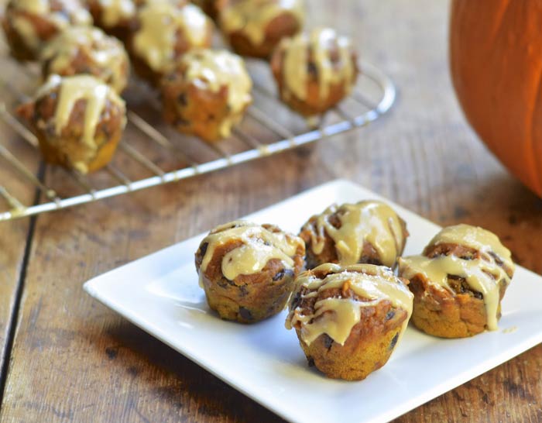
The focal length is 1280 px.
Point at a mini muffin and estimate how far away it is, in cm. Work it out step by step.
Pixel: (349, 318)
Opposite edges: (298, 338), (409, 291)
Size in the image = √((409 - 298)² + (338 - 291)²) = 121 px
Physical size ≈ 4.8 cm
Depth = focal length × physical size / size in the image = 1280 × 4.8 / 121 = 50.8 cm
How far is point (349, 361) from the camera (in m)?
0.51
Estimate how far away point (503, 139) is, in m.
0.65
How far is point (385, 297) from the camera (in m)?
0.51
